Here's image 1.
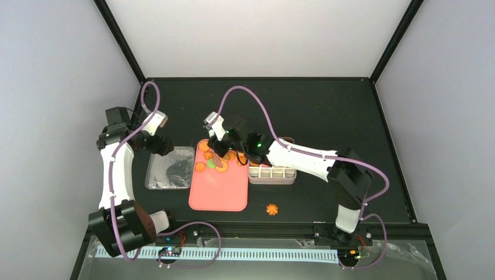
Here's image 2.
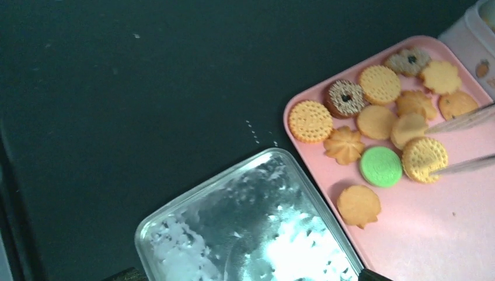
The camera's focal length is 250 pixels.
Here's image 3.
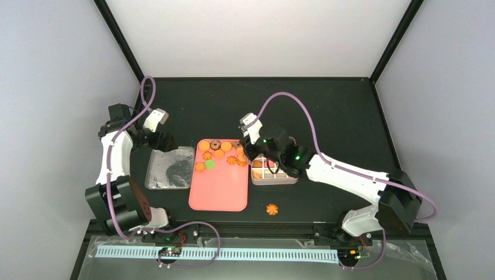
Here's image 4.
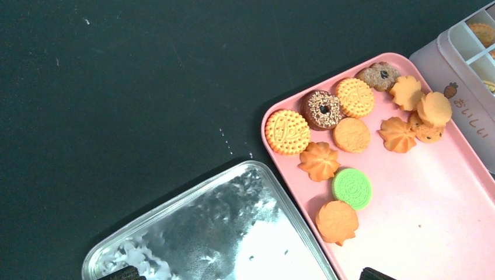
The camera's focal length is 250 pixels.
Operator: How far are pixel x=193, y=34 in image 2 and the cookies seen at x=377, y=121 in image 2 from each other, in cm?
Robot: Roughly 25 cm in a straight line.
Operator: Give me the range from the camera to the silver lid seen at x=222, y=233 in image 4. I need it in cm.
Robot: Estimated at 24 cm.
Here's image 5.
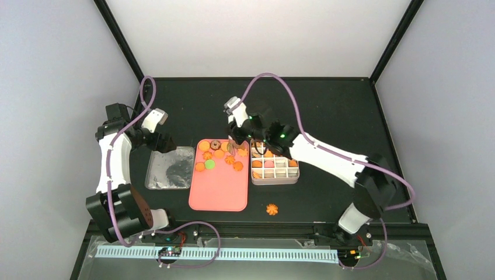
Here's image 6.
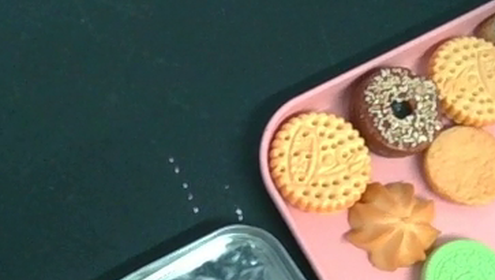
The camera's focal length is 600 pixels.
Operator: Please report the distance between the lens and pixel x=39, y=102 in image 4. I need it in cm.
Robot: That's 24 cm.
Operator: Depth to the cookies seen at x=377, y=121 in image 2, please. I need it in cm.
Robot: Looks like 28 cm.
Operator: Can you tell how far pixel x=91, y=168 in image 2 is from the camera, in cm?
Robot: Somewhere near 28 cm.
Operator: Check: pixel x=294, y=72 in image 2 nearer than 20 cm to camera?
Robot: No.
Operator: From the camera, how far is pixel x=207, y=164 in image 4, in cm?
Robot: I'd estimate 25 cm.
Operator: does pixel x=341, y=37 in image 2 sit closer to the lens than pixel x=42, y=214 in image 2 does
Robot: No.
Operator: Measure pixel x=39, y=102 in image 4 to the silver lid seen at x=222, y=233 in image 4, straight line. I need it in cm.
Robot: Somewhere around 22 cm.
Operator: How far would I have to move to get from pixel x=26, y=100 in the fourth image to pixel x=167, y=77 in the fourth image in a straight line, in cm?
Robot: I get 13 cm.
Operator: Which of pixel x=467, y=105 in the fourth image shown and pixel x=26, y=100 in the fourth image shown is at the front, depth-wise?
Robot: Pixel x=26, y=100 in the fourth image shown.
